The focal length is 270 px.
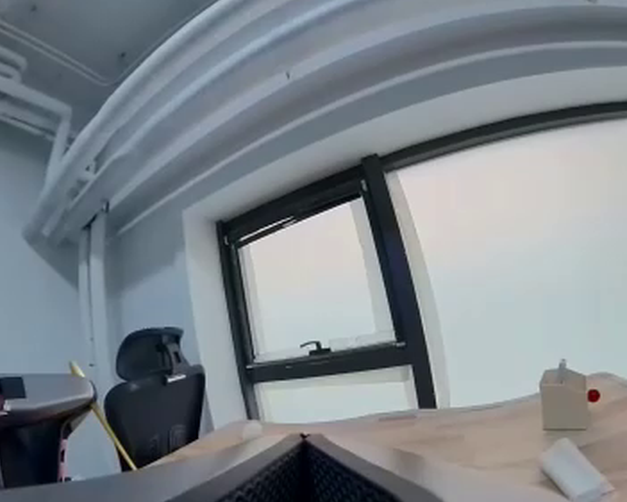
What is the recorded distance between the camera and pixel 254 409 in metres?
1.199

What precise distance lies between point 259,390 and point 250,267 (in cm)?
66.6

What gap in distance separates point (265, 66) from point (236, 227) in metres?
0.831

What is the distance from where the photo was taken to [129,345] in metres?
0.739

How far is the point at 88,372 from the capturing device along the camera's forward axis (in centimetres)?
116.4

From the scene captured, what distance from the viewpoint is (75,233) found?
1389mm

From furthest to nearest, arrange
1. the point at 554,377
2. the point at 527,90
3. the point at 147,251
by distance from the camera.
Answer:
the point at 147,251, the point at 527,90, the point at 554,377

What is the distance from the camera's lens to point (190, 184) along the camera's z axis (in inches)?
51.65

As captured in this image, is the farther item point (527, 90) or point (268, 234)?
point (268, 234)

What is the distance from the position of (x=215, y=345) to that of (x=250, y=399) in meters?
0.341

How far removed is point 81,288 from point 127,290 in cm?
28.4

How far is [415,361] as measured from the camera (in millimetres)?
945

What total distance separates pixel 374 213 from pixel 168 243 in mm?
1015

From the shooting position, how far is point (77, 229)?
4.471ft

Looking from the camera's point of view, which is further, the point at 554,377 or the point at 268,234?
the point at 268,234

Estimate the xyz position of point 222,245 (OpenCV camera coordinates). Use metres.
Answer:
(-0.501, -0.037, 1.452)

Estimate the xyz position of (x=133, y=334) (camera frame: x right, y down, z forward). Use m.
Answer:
(-0.587, 0.253, 0.747)

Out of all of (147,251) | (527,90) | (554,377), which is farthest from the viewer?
(147,251)

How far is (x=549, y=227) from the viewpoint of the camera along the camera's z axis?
0.910 meters

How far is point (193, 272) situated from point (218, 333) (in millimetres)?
318

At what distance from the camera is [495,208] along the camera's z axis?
102.0 centimetres

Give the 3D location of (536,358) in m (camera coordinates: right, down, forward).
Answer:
(0.896, 0.393, 0.830)

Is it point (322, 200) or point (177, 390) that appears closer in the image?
point (177, 390)
